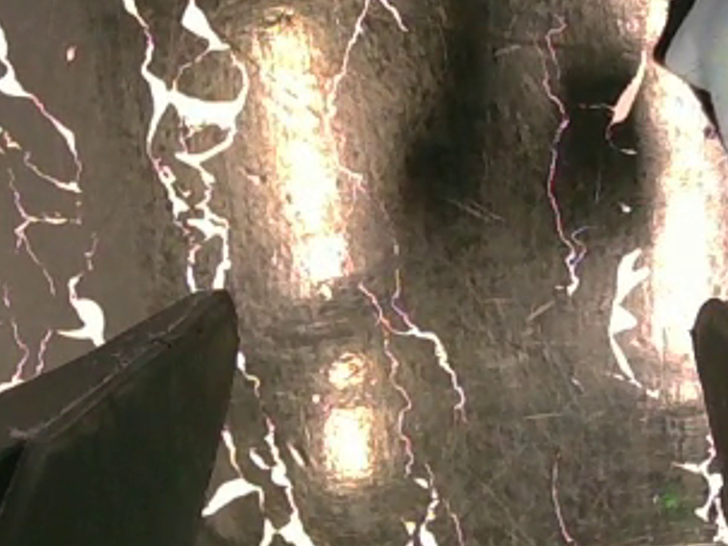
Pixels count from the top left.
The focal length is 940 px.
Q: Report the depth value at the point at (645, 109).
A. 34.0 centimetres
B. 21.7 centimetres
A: B.
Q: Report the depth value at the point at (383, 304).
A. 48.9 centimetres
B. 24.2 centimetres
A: B.
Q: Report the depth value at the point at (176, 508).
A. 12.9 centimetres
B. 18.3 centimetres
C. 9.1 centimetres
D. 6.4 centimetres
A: A.
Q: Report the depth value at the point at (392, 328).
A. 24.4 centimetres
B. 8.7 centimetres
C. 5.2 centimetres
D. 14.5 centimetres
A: A.
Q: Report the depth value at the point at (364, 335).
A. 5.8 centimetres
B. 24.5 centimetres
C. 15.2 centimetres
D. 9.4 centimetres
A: B.
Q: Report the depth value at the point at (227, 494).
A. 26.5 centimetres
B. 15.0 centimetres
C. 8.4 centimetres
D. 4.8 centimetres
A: A.
